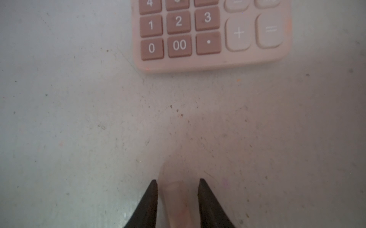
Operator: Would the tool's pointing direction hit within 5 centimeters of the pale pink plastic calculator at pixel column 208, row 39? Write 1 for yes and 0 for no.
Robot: 0
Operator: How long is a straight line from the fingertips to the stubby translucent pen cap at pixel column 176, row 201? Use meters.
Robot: 0.014
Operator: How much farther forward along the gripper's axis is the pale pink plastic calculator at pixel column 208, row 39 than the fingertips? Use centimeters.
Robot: 4.6
